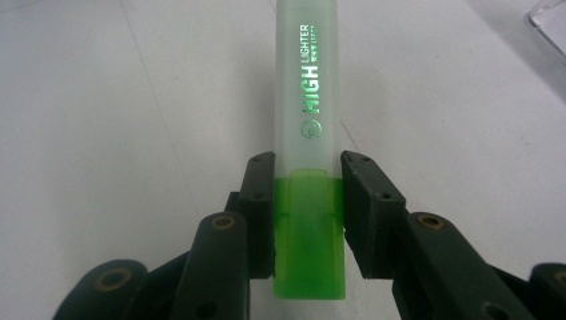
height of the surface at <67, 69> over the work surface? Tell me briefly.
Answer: Relative to the work surface, the height of the surface at <67, 69> is 0.0 inches.
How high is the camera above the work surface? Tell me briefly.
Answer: The camera is 5.9 inches above the work surface.
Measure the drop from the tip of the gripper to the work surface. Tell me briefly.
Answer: The tool tip's height over the work surface is 1.6 inches.
